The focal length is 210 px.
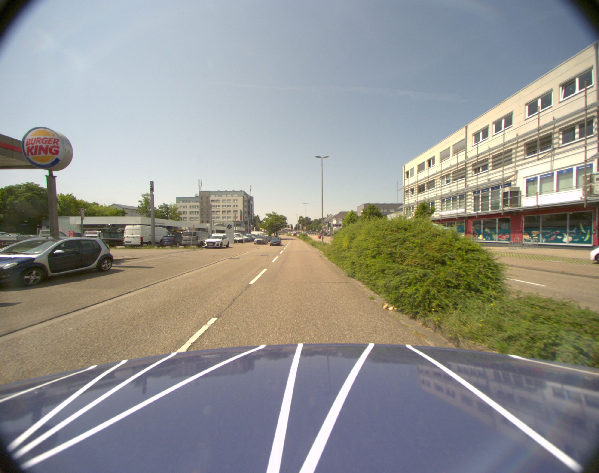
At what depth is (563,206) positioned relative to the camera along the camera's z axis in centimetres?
1579

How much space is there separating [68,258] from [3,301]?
2.21 m

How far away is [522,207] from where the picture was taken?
57.8ft

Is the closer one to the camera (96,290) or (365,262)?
(365,262)

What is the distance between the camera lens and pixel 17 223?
175 feet

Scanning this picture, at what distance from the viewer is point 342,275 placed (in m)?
7.62

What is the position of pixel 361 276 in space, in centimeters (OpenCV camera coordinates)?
(178, 110, 620)

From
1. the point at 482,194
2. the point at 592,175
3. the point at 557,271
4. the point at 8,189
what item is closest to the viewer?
the point at 557,271

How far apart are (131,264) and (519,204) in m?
30.2

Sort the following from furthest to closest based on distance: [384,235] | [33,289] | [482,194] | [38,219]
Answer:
[38,219]
[482,194]
[33,289]
[384,235]

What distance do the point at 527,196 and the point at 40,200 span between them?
98361 millimetres

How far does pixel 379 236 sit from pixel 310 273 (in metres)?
4.31

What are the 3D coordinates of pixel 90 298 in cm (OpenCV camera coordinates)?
(-603, 170, 604)

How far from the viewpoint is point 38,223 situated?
5809 cm

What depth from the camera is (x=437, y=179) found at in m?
29.9

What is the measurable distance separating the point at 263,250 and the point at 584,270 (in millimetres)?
22731

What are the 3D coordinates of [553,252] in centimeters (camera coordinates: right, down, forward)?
(1809, 95, 1503)

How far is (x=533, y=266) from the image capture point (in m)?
10.7

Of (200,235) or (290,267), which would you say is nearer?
(290,267)

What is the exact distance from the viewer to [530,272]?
978 cm

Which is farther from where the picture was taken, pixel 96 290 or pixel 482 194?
pixel 482 194

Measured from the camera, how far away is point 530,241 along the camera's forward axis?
17225 millimetres

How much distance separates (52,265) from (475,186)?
106 ft
